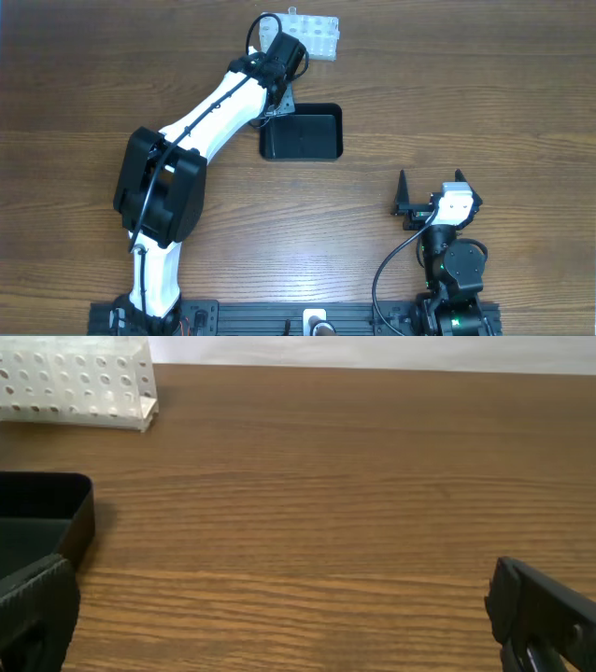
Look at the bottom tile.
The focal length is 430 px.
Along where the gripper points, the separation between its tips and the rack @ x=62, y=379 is 351 mm.
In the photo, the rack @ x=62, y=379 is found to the left of the gripper.
